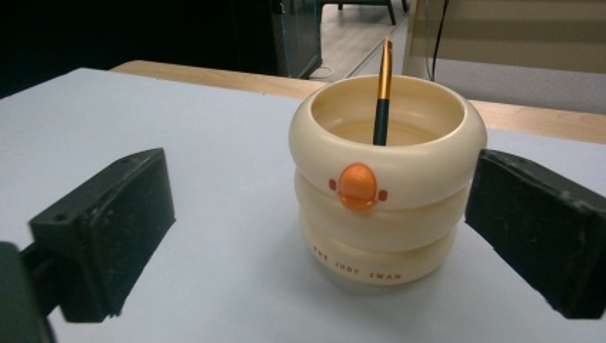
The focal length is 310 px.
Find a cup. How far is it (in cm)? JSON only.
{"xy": [386, 177], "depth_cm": 13.2}
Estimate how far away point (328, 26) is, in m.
3.13
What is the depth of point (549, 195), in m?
0.07
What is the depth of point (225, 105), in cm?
39.9
